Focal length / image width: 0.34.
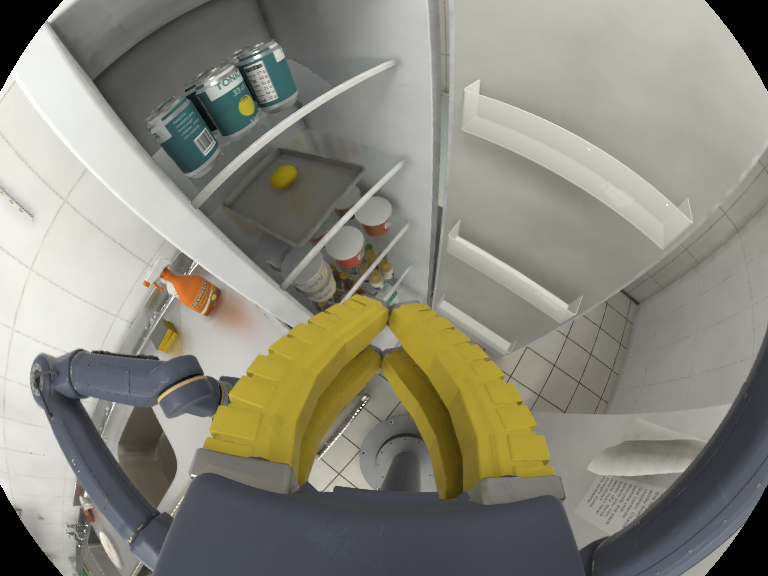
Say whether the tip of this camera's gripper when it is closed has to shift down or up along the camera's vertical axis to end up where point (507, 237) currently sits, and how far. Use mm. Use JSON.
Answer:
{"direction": "up", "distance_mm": 154}

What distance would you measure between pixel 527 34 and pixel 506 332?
106.4 cm

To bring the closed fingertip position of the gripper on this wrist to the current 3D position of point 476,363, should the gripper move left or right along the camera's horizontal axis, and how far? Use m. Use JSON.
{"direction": "right", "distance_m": 0.035}

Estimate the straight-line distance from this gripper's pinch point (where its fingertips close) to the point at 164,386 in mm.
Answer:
315

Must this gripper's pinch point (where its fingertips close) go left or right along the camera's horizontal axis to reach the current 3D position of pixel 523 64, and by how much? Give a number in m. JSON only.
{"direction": "right", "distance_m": 0.205}

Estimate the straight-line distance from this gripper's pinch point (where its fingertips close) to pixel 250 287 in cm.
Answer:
25.9

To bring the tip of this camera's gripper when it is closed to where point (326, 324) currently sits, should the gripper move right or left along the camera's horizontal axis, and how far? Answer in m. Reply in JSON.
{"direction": "left", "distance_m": 0.024}

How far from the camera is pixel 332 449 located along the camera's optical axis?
1.325 metres

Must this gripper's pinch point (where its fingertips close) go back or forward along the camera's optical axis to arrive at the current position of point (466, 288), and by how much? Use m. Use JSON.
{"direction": "forward", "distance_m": 0.836}

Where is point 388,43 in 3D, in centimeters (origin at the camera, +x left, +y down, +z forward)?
(-0.8, -45.7, 33.3)

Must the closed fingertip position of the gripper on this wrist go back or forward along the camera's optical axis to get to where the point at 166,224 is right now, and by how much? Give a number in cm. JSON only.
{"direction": "forward", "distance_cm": 3.6}

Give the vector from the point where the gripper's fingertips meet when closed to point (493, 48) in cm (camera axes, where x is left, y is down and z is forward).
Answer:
(-16.4, -38.7, 10.3)

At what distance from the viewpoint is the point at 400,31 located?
0.298m

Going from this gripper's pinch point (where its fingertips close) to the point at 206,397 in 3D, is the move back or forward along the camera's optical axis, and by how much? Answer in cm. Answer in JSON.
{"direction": "forward", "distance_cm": 13.7}

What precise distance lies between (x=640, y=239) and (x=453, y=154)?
42.8 cm

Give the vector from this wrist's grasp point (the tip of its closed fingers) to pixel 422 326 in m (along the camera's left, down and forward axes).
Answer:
(-0.017, -0.009, -0.029)

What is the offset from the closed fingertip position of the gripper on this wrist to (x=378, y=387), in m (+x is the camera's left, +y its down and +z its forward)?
(0.033, 0.559, 1.307)

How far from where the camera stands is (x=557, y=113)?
0.898 feet

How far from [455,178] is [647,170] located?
16.55 inches

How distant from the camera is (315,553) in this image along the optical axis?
0.090 feet
